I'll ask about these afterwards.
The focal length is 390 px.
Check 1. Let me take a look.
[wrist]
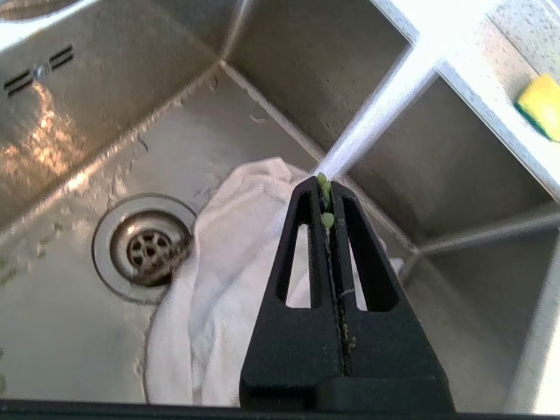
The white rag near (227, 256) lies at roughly 46 centimetres from the camera.
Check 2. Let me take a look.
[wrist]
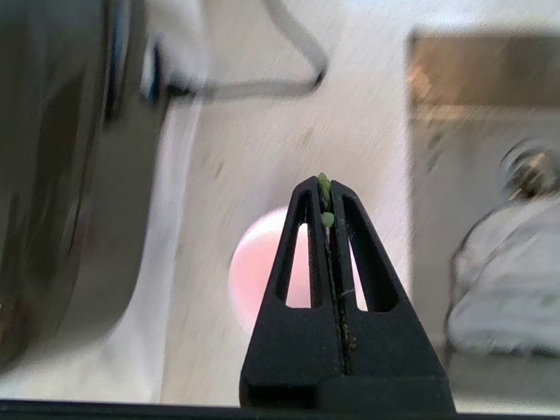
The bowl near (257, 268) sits 39 centimetres from the camera.
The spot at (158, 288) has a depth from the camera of 42 centimetres.
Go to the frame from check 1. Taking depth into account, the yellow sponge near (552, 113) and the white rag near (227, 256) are 38 centimetres apart.
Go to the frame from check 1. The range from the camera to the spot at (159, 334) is 41 centimetres.
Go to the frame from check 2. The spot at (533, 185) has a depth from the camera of 62 centimetres.
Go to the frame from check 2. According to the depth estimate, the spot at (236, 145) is 44 centimetres from the camera.
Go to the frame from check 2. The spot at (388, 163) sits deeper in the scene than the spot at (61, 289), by 18 centimetres.
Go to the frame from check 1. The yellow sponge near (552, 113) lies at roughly 39 centimetres from the camera.
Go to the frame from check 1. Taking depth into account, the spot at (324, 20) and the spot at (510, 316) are 36 centimetres apart.
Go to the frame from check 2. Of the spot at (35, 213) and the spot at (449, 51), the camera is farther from the spot at (449, 51).
